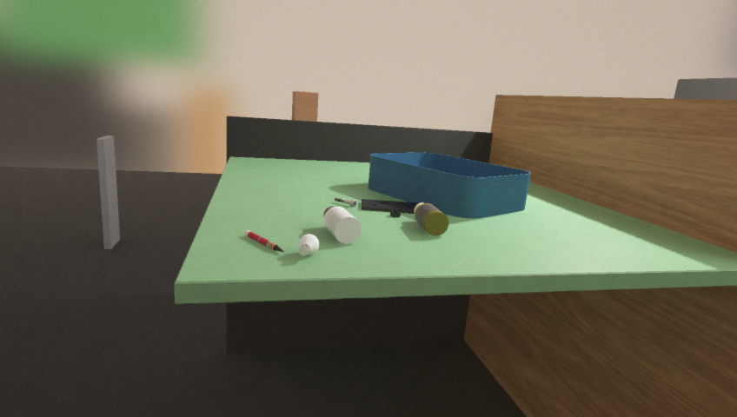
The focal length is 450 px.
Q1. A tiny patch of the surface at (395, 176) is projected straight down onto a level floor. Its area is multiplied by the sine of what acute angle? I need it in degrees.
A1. 0

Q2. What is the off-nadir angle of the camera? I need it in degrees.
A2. 76

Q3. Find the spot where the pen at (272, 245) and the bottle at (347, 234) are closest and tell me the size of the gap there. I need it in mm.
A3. 92

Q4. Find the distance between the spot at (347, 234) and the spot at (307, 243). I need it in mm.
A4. 94

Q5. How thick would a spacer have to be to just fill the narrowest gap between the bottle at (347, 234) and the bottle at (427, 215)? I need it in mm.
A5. 129

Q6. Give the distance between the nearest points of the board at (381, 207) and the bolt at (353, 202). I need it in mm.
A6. 12

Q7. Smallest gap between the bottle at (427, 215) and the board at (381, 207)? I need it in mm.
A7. 52

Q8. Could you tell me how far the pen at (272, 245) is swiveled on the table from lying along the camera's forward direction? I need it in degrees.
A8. 45

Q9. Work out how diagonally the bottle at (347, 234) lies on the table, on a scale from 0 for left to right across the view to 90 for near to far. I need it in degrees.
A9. 70

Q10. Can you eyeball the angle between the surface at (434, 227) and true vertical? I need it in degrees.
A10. 0

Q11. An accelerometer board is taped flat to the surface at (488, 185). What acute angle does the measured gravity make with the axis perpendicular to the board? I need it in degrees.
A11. 90

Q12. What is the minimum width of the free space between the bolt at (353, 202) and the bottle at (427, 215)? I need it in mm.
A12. 142

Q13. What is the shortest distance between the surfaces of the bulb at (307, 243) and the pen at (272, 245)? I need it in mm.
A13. 21

